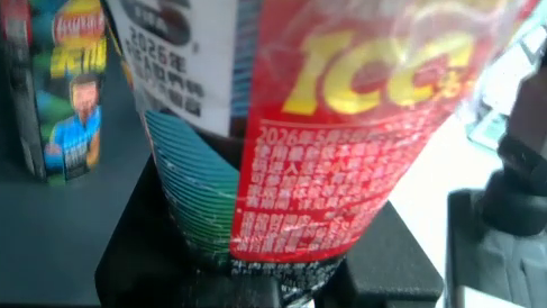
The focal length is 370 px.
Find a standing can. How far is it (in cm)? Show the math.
Position in the image: (60, 81)
Endpoints: (4, 60), (107, 48)
Size in pixels = √((107 - 4)² + (60 - 48)²) = 104 px
Real size ≈ 7.3 cm
Distance from the camera = focal length × real size / size in pixels = 370 × 7.3 / 104 = 26.0 cm
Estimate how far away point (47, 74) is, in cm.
27.4
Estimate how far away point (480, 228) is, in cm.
53.9
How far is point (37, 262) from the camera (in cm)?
28.3
